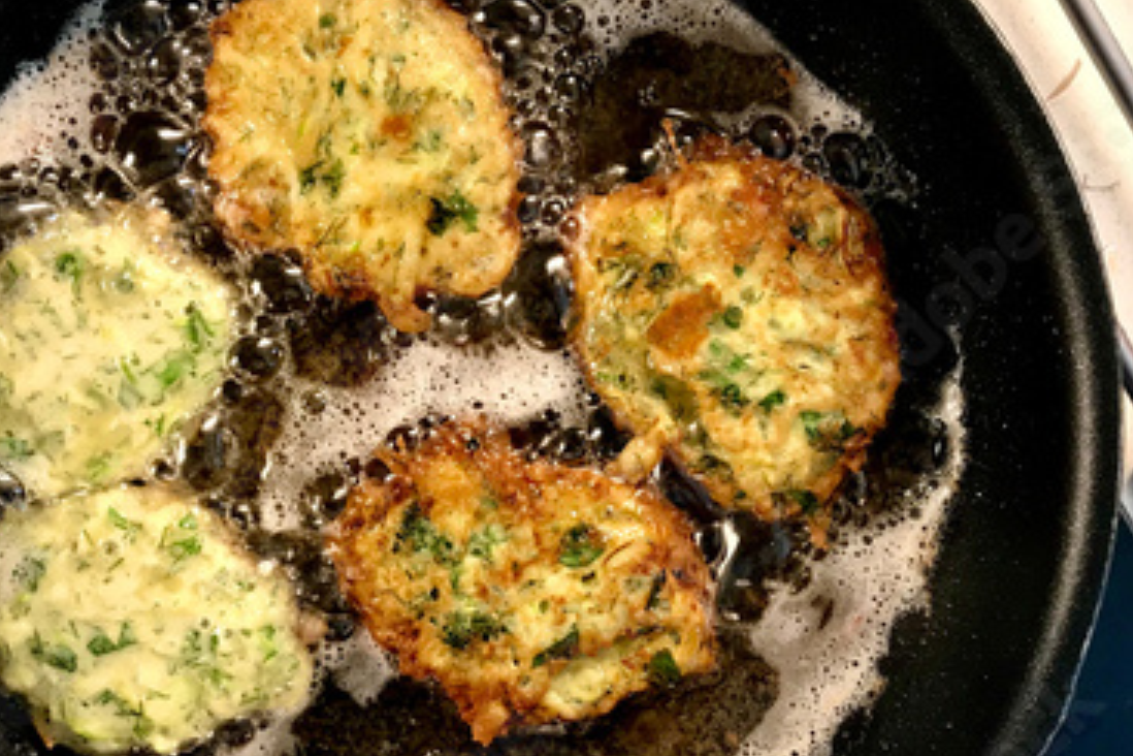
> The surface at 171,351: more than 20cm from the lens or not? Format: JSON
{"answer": true}
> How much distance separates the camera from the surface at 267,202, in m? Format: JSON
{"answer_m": 0.422}
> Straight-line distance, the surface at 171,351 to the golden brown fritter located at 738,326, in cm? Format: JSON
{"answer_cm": 11.4}
